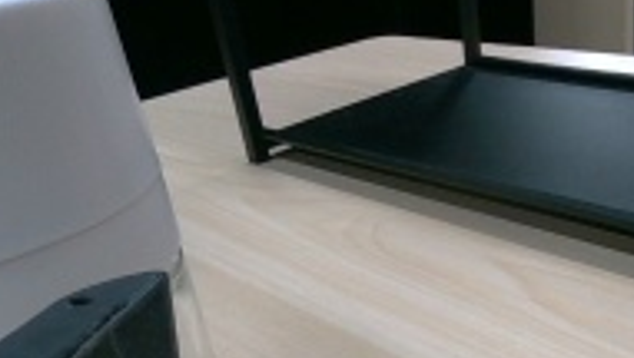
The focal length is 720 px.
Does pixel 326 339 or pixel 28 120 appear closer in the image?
pixel 28 120

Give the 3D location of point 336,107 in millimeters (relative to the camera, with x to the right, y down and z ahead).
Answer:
(17, -53, 558)

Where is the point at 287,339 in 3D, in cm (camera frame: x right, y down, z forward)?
(-1.0, 5.9, 26.8)

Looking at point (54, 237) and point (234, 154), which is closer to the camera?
point (54, 237)

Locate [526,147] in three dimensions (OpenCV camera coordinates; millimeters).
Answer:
(118, -18, 397)

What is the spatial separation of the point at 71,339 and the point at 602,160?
1.108 feet

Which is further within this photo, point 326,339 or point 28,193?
point 326,339

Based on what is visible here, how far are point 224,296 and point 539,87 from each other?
11.81 inches

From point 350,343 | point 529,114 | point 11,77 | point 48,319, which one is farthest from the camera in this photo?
point 529,114

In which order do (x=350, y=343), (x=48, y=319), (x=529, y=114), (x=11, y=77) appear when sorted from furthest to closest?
(x=529, y=114) → (x=350, y=343) → (x=11, y=77) → (x=48, y=319)

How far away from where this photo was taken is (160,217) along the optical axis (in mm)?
149

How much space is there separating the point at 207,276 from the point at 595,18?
1340mm

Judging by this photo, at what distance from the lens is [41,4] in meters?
0.126

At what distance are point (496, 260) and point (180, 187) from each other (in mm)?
215

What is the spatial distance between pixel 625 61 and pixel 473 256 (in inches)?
14.03

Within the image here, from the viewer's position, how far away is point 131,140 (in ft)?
0.470

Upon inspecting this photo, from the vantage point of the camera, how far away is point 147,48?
122.0 centimetres

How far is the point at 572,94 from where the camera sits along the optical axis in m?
0.477

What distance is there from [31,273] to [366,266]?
19.4cm

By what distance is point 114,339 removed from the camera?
0.081 m

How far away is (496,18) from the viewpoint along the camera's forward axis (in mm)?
1335

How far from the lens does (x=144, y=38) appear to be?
1.213 metres

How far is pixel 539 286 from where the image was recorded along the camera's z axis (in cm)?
26.7
